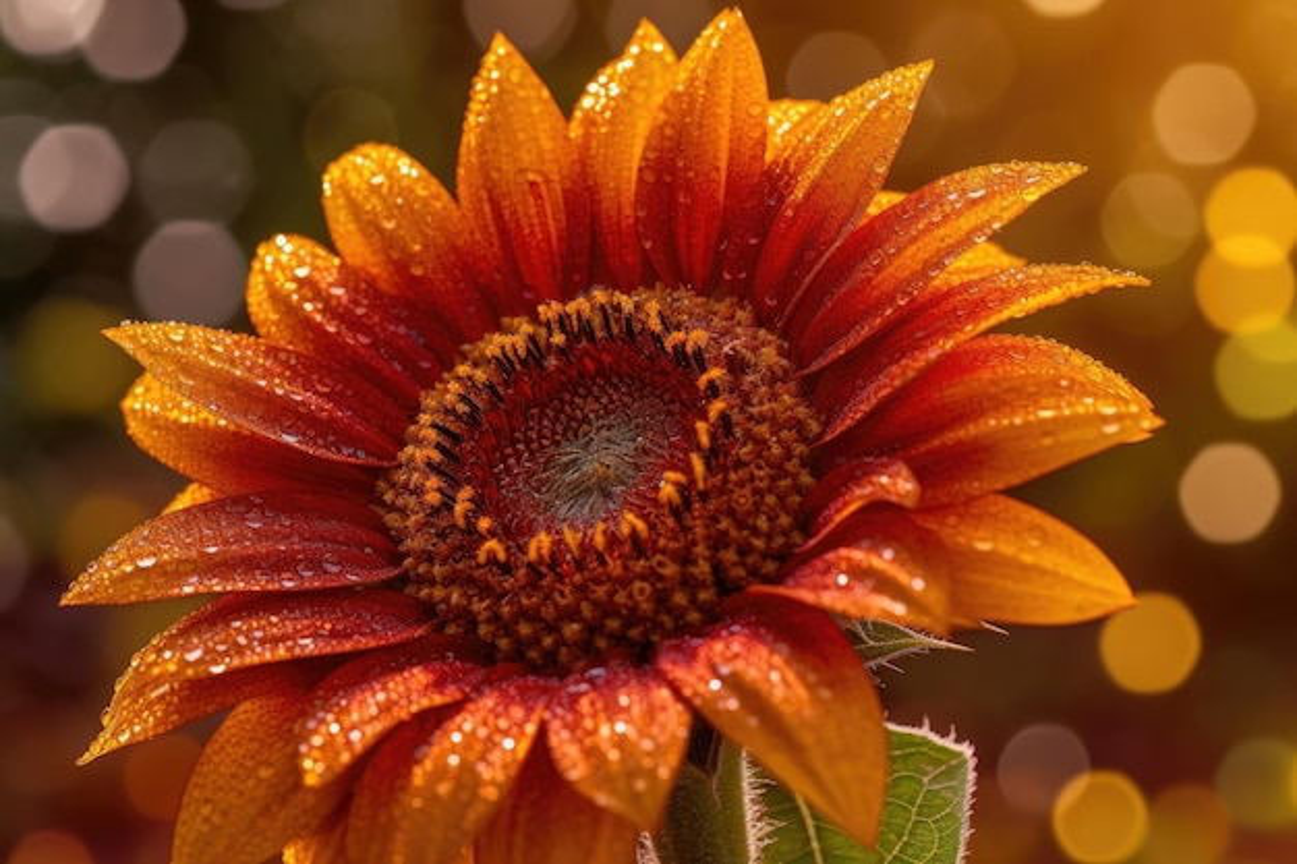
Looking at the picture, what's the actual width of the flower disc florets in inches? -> ~2.0 inches
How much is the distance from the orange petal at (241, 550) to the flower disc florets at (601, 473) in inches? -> ~1.7 inches
